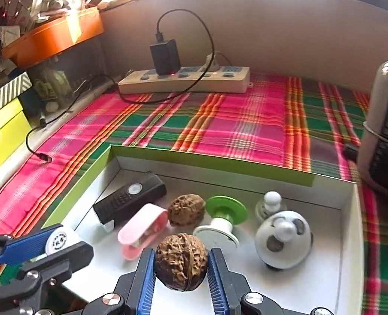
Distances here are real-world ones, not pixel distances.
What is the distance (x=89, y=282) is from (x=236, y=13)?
0.488 m

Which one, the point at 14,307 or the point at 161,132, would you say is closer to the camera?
the point at 14,307

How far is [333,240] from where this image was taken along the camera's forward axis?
151 mm

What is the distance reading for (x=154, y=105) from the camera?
0.381m

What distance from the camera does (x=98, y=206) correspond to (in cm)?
18.3

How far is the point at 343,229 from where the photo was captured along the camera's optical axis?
15.4cm

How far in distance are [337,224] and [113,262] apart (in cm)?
19.0

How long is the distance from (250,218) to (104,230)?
12.9 centimetres

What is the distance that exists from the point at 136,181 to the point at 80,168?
11.9cm

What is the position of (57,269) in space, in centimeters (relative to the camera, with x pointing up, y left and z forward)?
(-6.1, 7.7, 10.2)

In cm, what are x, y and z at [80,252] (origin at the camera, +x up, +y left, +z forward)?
(-5.6, 7.0, 12.0)

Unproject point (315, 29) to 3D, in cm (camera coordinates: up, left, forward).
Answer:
(25.3, -23.0, 34.4)

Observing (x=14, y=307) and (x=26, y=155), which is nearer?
(x=14, y=307)

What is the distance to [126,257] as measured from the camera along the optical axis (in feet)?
0.521

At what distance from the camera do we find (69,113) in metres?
0.446

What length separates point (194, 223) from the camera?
0.558 feet

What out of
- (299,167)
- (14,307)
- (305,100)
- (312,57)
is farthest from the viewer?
(312,57)

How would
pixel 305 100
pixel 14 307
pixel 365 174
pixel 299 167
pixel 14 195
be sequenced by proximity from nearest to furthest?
pixel 14 307, pixel 365 174, pixel 299 167, pixel 14 195, pixel 305 100

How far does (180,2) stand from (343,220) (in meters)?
0.483

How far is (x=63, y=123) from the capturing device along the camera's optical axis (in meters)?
0.411

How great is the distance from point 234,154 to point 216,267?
6.45 inches

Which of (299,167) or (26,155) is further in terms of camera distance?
(26,155)

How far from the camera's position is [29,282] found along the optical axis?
0.081 metres
